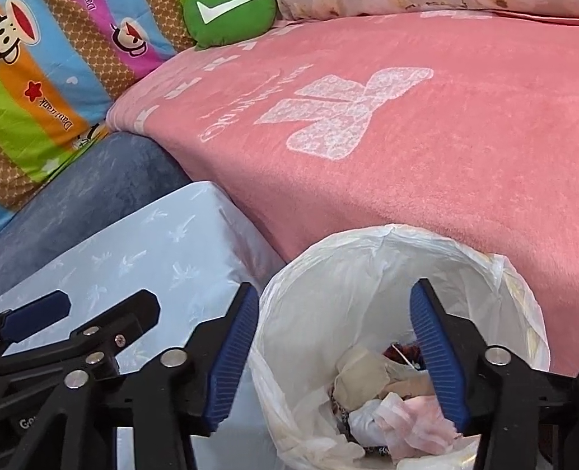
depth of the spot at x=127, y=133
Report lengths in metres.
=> 0.950m
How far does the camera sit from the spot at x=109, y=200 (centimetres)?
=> 77.6cm
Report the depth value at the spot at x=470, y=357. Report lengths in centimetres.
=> 7.7cm
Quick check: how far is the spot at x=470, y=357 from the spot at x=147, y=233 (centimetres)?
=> 51.9cm
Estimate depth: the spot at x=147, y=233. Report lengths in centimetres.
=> 51.8cm
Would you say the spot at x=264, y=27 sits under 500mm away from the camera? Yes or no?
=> no
